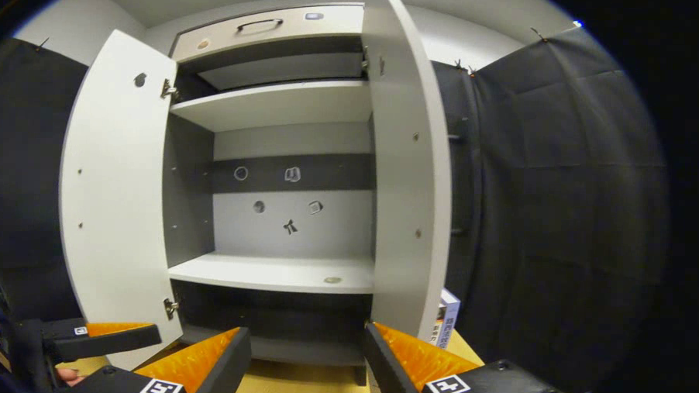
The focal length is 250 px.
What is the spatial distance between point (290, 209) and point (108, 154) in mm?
519

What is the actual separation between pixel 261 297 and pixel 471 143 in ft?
3.958

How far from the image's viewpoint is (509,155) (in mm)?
965

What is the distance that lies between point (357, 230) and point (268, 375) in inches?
21.55

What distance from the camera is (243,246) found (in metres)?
0.708

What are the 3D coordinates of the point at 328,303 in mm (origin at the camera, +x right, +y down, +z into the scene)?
(-57, 400, 750)

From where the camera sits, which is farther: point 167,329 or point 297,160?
point 297,160

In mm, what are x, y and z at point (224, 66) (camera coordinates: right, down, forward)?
(-314, -418, 530)

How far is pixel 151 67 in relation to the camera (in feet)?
1.145

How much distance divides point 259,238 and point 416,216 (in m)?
0.595

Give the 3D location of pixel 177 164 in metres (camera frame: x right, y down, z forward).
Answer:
(-0.427, -0.104, 0.516)

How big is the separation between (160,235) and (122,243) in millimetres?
121

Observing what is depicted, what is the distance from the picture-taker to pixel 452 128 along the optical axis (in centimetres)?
110.9

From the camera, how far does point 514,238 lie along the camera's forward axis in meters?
0.908

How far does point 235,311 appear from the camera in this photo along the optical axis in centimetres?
66.1

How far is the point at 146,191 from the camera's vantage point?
0.387m

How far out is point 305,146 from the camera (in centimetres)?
72.1

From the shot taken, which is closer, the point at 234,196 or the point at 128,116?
the point at 128,116

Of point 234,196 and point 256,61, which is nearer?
point 256,61

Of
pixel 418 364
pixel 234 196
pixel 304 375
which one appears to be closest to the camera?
pixel 418 364

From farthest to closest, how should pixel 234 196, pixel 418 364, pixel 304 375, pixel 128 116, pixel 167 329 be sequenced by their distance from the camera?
pixel 234 196, pixel 304 375, pixel 167 329, pixel 128 116, pixel 418 364

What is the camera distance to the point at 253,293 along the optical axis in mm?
739

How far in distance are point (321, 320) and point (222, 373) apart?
27.39 inches
